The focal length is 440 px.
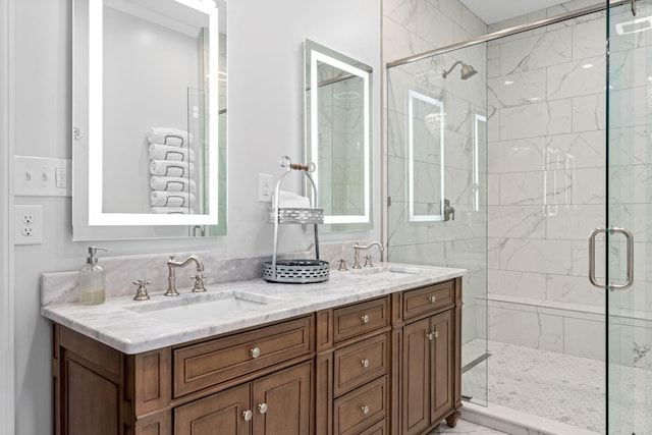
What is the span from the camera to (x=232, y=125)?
188 centimetres

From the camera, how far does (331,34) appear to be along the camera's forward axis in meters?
2.41

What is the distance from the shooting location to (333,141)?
2.39 metres

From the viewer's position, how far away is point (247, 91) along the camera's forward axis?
6.37 ft

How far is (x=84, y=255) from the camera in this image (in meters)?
1.43

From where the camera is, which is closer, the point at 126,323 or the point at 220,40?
the point at 126,323

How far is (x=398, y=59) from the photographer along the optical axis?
2.82 m

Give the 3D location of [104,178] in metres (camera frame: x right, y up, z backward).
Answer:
(-0.75, 0.13, -1.47)

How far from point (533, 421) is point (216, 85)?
225cm

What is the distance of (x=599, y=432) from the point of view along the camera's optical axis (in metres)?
2.16

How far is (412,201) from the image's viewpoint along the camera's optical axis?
2.80 meters

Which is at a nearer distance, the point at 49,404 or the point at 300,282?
the point at 49,404

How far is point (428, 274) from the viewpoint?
215 cm

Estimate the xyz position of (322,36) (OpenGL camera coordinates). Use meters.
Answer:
(-0.02, 0.98, -2.35)

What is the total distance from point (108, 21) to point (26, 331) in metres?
1.03

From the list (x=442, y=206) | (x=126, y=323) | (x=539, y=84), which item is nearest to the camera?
(x=126, y=323)

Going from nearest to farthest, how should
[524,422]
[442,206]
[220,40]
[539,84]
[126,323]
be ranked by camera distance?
[126,323] < [220,40] < [524,422] < [442,206] < [539,84]

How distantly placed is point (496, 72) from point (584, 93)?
65 cm

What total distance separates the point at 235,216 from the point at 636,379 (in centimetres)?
166

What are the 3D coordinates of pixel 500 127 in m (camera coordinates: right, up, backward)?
(1.45, 0.74, -3.60)

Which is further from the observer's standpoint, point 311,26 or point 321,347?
point 311,26

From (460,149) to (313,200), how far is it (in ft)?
3.68

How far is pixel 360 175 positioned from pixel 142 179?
1.33m
